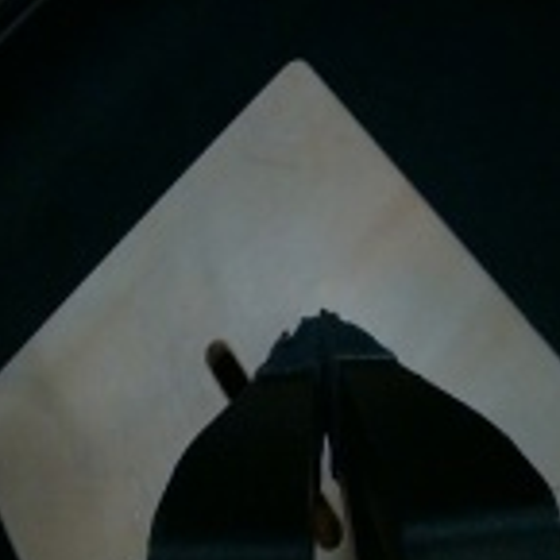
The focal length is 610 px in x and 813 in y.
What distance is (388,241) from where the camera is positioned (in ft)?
0.68

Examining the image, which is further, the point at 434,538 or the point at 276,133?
the point at 276,133

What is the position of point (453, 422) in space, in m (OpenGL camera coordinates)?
(0.026, -0.016, -0.091)

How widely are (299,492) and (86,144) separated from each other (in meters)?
0.40

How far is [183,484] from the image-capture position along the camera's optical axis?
8.0 centimetres

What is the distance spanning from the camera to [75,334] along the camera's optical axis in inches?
8.63

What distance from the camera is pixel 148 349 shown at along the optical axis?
8.32 inches

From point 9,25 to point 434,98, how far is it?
345 mm

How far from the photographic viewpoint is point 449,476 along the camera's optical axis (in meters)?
0.08

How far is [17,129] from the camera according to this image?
1.494 ft

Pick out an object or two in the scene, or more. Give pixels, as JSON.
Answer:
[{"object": "nail", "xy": [225, 372]}]

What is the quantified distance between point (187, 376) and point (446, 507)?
0.14 m

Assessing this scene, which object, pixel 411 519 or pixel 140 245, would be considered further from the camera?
pixel 140 245

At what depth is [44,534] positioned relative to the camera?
0.644 ft

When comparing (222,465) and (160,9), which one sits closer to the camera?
(222,465)

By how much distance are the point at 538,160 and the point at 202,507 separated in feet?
1.12

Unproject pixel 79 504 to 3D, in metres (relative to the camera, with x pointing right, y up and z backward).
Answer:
(-0.065, -0.054, -0.197)

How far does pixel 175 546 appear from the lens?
2.84 inches
